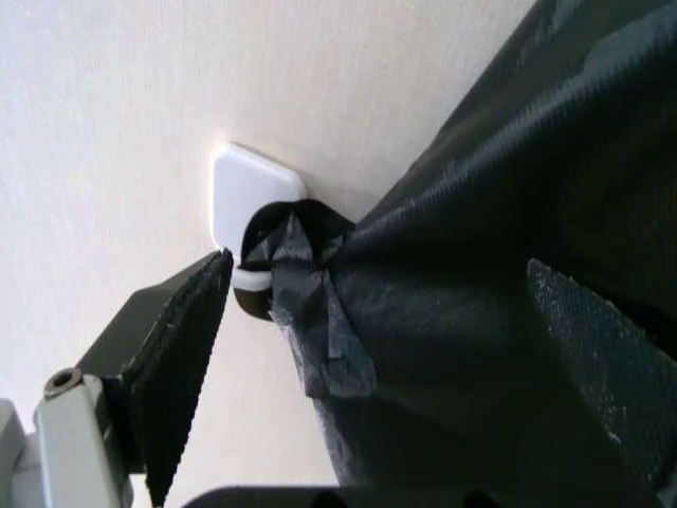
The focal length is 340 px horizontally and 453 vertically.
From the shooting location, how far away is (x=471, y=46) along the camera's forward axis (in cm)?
13.1

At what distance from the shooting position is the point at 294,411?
23.5cm

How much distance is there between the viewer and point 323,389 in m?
0.149

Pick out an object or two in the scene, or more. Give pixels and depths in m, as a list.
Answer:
- white wall hook (250, 191): 0.172 m

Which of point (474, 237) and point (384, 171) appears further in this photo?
point (384, 171)

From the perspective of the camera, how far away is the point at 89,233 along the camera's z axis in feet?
0.730

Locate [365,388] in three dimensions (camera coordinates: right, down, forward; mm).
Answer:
(13, 43, 149)

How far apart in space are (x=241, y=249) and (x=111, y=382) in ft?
0.332

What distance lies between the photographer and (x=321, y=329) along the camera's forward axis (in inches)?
5.67

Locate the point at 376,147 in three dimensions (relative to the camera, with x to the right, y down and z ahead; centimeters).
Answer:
(1.8, -3.7, 15.5)

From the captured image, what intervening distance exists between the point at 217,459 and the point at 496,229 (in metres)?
0.281

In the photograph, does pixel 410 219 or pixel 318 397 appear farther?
pixel 318 397

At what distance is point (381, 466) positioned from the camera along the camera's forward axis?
6.18 inches

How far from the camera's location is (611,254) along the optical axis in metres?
0.115

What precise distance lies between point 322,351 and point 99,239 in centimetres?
17.2

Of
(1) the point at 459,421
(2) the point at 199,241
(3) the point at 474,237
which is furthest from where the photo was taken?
(2) the point at 199,241

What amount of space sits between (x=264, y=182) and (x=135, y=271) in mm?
119

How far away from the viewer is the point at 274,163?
0.551 feet
